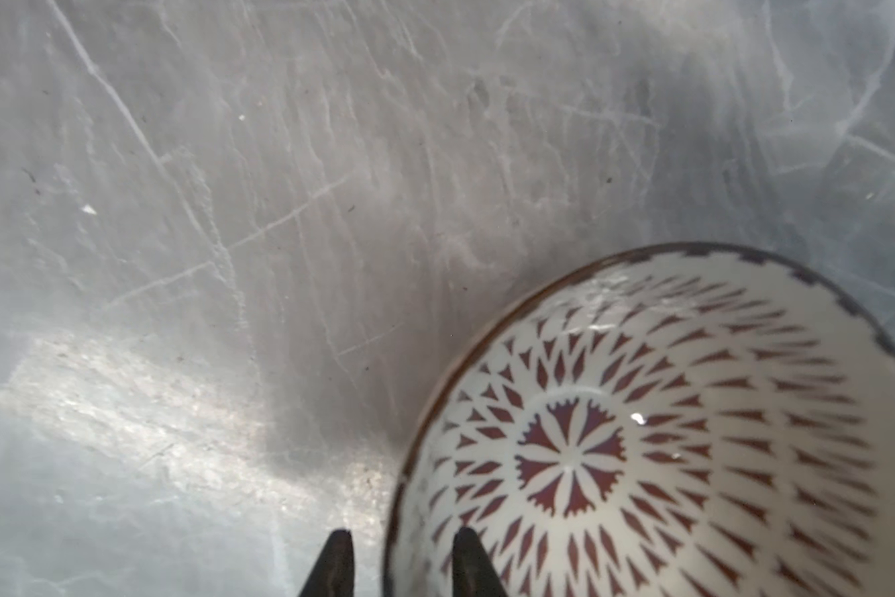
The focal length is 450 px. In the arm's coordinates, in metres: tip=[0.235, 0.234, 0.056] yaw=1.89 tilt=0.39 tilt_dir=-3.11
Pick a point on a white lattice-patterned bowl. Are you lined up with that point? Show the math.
White lattice-patterned bowl: pixel (681, 462)
Where the gripper would land: (390, 461)
Offset right in the image ≈ 0.076 m
Offset up in the image ≈ 0.007 m
Image right, in the arm's axes = (cos(yaw), sin(yaw)) = (cos(1.89), sin(1.89)) = (-0.314, 0.949)
Image up, in the arm's axes = (-sin(yaw), cos(yaw)) = (-0.949, -0.314)
Move = offset right × image right + offset up × image up = 0.076 × (-0.314, 0.949) + 0.007 × (-0.949, -0.314) = (-0.031, 0.070) m
Goal = tip + move = (0.235, 0.234) + (-0.031, 0.070) = (0.204, 0.304) m
Length of the move = √((-0.031)² + 0.070²) = 0.077 m
Lined up (within 0.02 m)? 0.077 ≥ 0.02, so no
